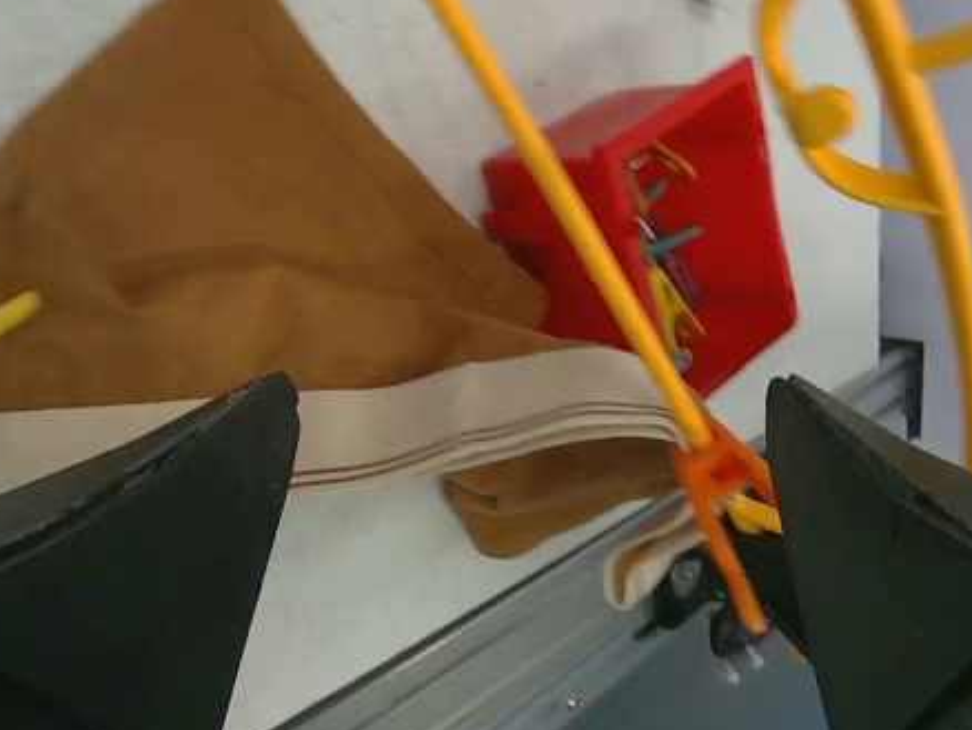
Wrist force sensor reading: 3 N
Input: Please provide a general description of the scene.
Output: A brown cloth item with a cream-coloured band lies on a white surface beside a red bin containing small colourful objects. Yellow and orange rods, part of what appears to be a rack or hanger, extend across the view in front of them. Two dark gripper fingers are visible at the lower left and lower right, and a grey metal rail runs along the edge of the surface.
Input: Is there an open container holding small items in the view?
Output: Yes, there is.
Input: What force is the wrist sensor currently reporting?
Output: 3 N
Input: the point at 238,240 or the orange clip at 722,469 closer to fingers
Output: Go with the orange clip.
